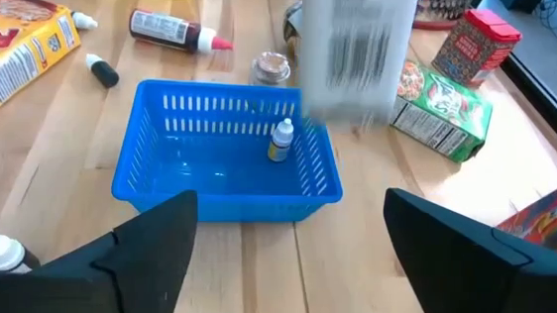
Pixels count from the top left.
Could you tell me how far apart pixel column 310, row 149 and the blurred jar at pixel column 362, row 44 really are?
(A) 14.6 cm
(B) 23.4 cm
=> A
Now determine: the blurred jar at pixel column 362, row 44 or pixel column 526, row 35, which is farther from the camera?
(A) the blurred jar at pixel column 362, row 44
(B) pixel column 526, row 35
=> B
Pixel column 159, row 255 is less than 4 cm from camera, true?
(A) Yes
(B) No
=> B
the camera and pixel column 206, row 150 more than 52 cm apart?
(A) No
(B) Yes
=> A
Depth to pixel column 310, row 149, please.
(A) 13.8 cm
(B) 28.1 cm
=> B
